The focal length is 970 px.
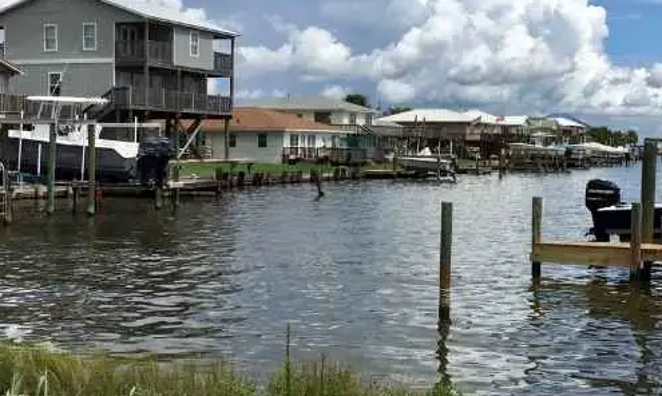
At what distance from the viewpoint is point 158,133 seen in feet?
191

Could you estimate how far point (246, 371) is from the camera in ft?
43.7

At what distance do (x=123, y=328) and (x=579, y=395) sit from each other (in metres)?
8.08

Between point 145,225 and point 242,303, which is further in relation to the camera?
point 145,225

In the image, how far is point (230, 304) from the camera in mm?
19277

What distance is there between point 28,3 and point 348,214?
31.5 m

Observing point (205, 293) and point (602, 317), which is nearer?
point (602, 317)

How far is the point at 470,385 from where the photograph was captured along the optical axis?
1260cm

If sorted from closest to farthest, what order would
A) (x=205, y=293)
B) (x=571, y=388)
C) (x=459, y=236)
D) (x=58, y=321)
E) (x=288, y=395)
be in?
(x=288, y=395)
(x=571, y=388)
(x=58, y=321)
(x=205, y=293)
(x=459, y=236)

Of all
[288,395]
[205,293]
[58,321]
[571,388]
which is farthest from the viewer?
[205,293]

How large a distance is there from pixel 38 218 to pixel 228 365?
25.8 metres

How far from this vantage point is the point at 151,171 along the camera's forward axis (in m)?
44.8

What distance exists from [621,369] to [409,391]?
478 centimetres

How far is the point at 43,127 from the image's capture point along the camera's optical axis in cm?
4667

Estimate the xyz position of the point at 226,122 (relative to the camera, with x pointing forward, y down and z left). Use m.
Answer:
(70.12, -5.40, 7.38)

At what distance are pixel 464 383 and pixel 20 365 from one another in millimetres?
5769

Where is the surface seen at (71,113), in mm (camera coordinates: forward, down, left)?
(54632, -4663, 14129)

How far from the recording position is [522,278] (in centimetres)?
2257

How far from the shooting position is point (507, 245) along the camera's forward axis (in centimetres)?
3030

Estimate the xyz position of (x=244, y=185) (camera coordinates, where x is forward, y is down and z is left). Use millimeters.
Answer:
(59156, -770, 5187)

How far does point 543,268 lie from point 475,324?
7.37 metres

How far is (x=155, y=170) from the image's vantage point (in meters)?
44.5
